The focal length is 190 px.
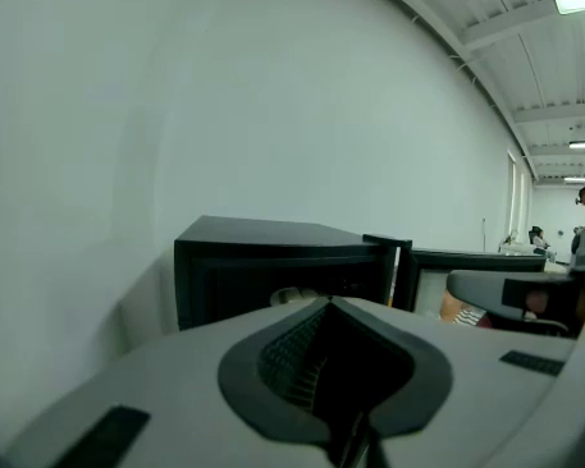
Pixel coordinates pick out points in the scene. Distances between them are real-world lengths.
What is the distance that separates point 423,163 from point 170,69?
131.9 cm

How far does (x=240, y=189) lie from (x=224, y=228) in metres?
0.37

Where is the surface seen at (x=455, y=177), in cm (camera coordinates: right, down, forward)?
(120.2, -39.9, 108.2)

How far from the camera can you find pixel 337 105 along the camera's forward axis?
0.71 metres

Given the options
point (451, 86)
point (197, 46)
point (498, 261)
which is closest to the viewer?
point (498, 261)

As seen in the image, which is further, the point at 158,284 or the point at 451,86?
the point at 451,86

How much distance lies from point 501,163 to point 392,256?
107.82 inches

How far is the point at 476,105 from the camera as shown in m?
1.09

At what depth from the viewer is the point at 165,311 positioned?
0.66 metres

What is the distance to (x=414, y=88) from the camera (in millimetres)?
822

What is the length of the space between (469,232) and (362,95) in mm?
1514

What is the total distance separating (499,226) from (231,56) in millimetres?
3143

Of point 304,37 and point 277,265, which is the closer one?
point 277,265

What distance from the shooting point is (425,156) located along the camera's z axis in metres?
0.94

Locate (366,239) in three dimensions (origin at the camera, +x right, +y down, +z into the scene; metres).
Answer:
(0.141, 0.014, 0.354)

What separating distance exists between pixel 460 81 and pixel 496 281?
6.741 ft

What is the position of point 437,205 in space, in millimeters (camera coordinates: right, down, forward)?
(951, -169, 1046)

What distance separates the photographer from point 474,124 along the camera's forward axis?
3.617 feet

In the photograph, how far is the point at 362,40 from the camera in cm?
66.7

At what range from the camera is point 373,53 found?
69.9 cm

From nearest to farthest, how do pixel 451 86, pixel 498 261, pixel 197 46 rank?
pixel 498 261, pixel 197 46, pixel 451 86

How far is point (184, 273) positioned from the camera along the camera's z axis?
226mm

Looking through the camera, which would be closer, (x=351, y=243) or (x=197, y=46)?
(x=351, y=243)
